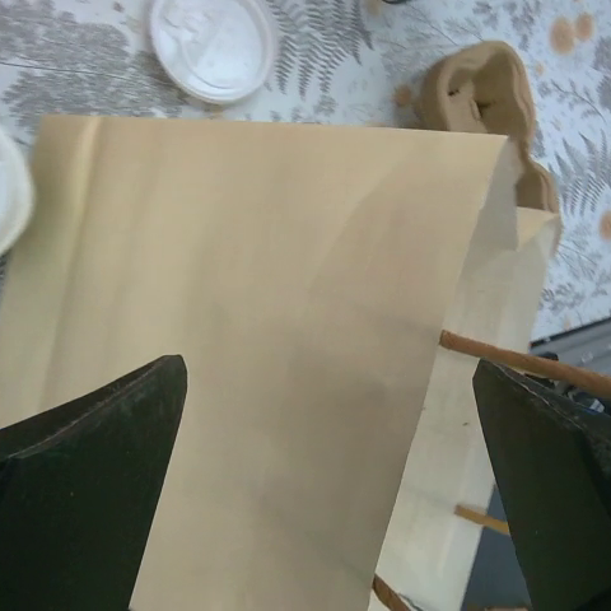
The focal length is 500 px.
Seen from the camera, in which direction would pushing the white lid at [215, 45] sideways never bring it nearer to the brown pulp cup carrier: left or right?
left
Which edge of the white lid, right or left as the camera sees it, should a person grab to hold it at the end farthest from the gripper?
left
For the slowest grab of the brown pulp cup carrier, should the gripper parked at the left or right edge of the picture be used?
left
